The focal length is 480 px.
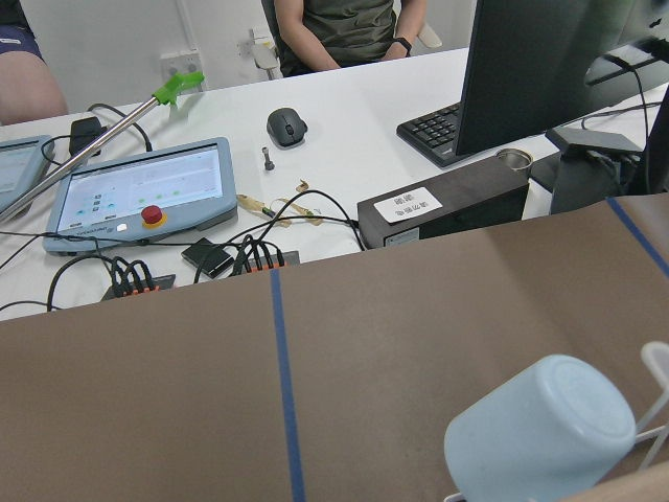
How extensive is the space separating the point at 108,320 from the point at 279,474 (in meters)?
0.255

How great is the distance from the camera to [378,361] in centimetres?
44.8

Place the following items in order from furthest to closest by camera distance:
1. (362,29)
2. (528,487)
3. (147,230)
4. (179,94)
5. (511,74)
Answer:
1. (362,29)
2. (179,94)
3. (147,230)
4. (511,74)
5. (528,487)

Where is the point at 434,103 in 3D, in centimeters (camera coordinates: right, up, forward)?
(19.7, 29.3, 96.7)

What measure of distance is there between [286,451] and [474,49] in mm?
431

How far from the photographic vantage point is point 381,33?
148.3cm

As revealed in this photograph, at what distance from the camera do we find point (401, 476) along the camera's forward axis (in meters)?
0.375

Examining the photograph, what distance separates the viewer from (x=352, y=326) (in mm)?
478

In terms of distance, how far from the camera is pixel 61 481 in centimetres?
39.5

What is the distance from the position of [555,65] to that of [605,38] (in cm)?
7.1

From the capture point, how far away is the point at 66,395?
452 millimetres

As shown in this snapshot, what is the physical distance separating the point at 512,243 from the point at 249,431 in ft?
1.114

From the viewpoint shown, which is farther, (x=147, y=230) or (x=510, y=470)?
(x=147, y=230)

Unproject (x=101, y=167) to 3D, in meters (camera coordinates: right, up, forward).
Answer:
(-0.414, 0.144, 0.855)

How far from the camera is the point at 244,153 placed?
2.959 ft

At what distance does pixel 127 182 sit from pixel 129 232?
14.0 cm

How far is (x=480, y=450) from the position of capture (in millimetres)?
268

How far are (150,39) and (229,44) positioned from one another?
0.342 meters

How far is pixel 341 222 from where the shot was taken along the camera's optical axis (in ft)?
2.436

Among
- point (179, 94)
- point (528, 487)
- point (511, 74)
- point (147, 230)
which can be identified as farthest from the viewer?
point (179, 94)

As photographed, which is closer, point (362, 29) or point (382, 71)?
point (382, 71)

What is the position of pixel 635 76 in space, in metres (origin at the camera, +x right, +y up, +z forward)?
(0.398, 0.230, 0.641)

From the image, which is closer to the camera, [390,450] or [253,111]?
[390,450]
